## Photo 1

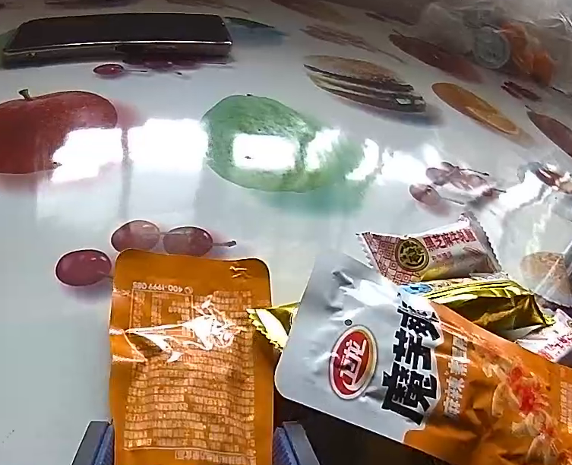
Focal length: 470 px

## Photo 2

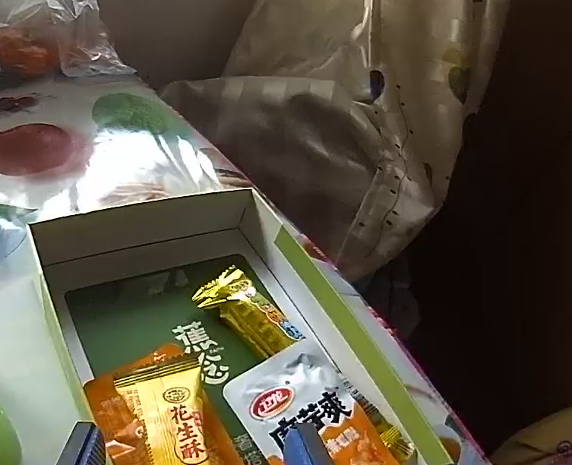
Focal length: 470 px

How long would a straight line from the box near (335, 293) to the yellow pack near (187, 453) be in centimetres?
12.9 cm.
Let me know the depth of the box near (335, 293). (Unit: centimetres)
26.1 cm.
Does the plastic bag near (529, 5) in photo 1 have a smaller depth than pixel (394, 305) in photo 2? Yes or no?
Yes.
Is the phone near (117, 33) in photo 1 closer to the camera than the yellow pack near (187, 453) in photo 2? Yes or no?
No.
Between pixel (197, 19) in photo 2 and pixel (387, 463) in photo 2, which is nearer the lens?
Pixel (387, 463) in photo 2.
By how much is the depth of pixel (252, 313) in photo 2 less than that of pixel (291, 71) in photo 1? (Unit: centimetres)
7.7 cm.
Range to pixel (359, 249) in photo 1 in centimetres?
20.2 cm.
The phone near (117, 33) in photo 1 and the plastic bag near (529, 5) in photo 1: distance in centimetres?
42.3 cm.
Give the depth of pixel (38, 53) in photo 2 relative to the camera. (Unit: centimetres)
41.1 cm.
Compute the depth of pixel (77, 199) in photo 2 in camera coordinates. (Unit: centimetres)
30.6 cm.
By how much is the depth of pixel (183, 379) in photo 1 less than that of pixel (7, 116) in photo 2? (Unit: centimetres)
24.5 cm.
